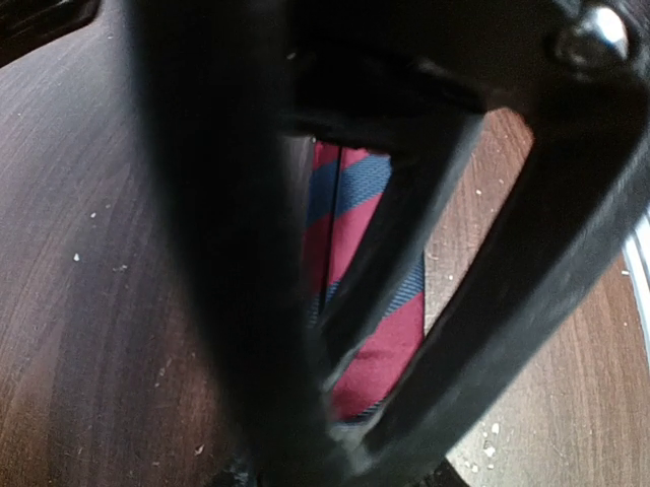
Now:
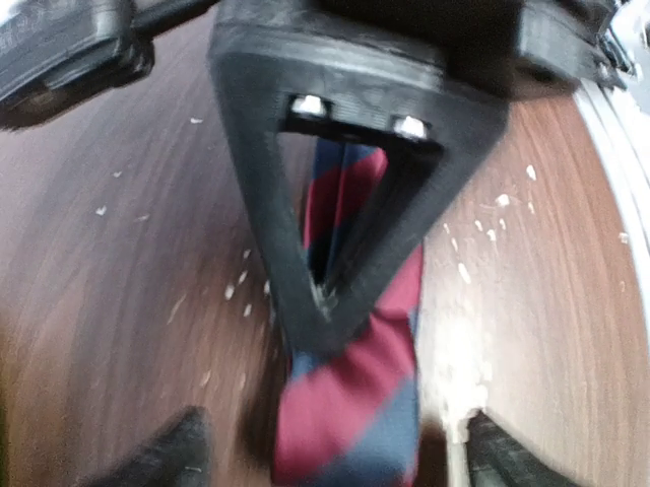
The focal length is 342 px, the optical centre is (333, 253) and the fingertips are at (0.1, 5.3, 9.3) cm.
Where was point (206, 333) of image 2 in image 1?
[197, 400]
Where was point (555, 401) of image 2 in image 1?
[561, 454]
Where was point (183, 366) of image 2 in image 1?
[174, 434]
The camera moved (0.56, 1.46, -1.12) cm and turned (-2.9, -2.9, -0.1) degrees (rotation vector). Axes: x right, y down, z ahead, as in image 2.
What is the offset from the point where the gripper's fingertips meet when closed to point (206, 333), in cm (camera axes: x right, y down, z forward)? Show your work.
Match in image 1: (197, 400)
Lens distortion: too large to triangulate
Depth by eye ~ 11.3 cm
Right of the camera ~ -4.5 cm
Down from the camera ~ 2.8 cm
From the fingertips = (right, down, depth) - fingertips = (-4.5, 2.8, 11.3) - (0.1, 5.3, 9.3) = (-4.6, -2.5, 2.0) cm
Between the fingers? no
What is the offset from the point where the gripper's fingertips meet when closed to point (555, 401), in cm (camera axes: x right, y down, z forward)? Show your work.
Match in image 1: (561, 454)
Lens distortion: too large to triangulate
Depth by eye ~ 10.8 cm
Right of the camera ~ 8.8 cm
Down from the camera ~ 5.9 cm
From the fingertips = (right, down, depth) - fingertips = (8.8, 5.9, 10.8) - (0.1, 5.3, 9.3) = (8.7, 0.6, 1.5) cm
Between the fingers? no
